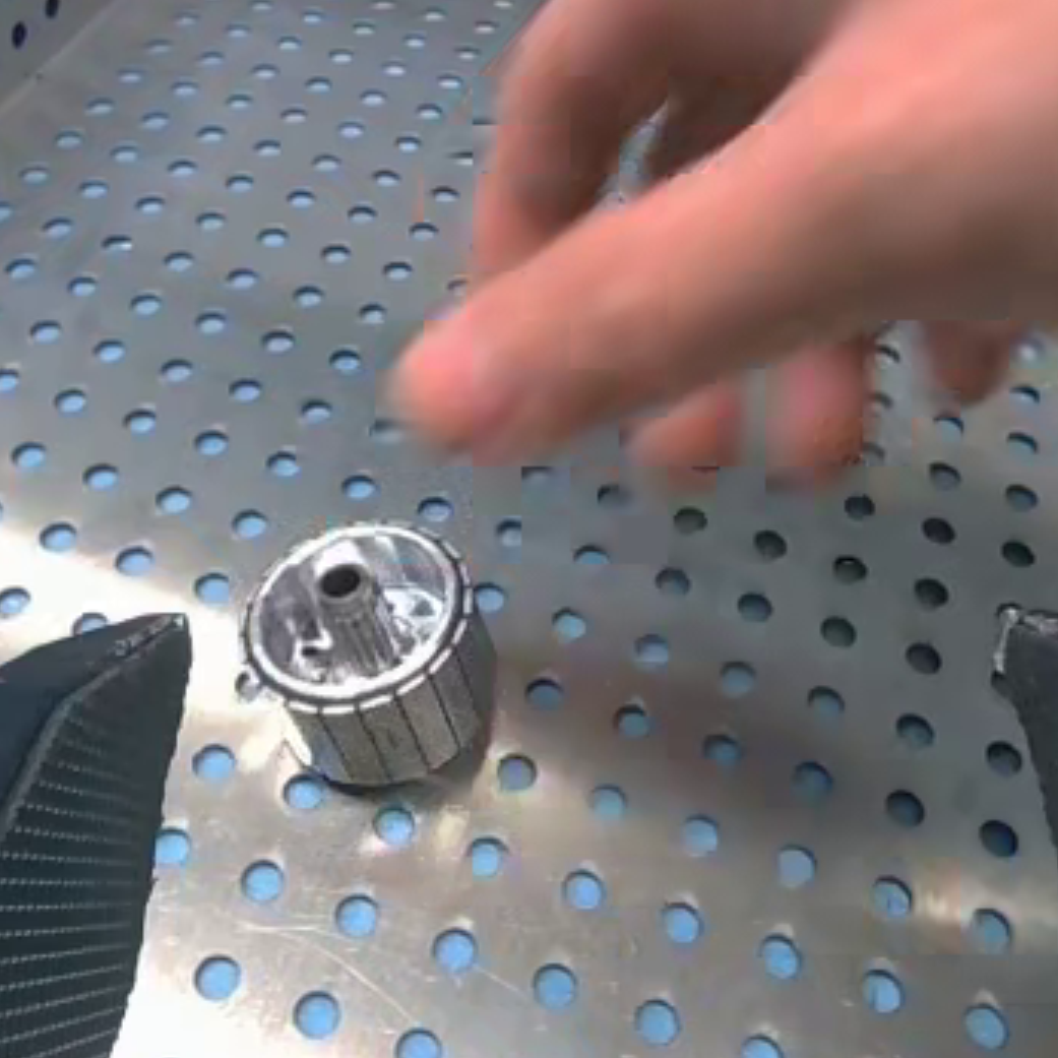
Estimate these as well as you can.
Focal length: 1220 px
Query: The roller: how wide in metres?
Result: 0.034 m
